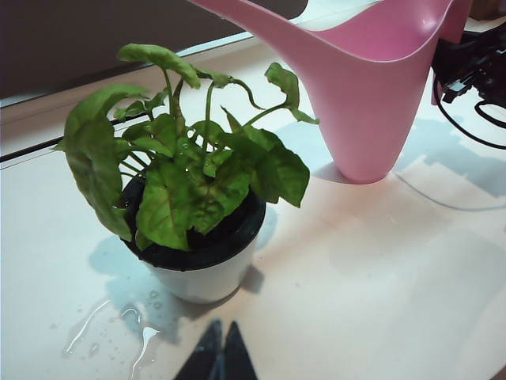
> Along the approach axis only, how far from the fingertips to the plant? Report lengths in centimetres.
~15.4 cm
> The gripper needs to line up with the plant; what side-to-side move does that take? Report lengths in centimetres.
3.3 cm left
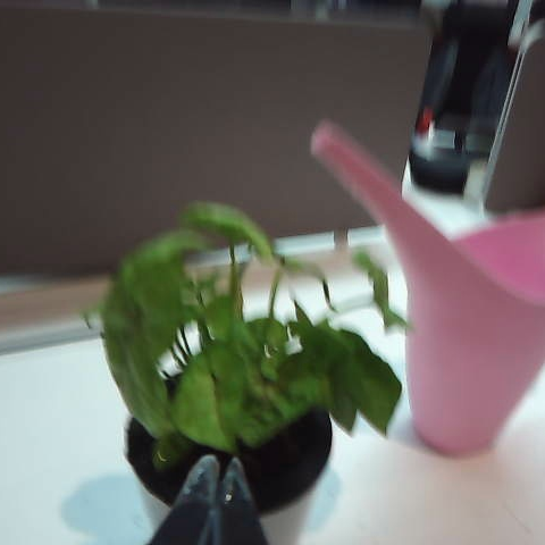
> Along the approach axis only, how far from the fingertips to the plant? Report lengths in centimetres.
~14.0 cm
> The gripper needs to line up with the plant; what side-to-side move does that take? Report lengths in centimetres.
0.1 cm right
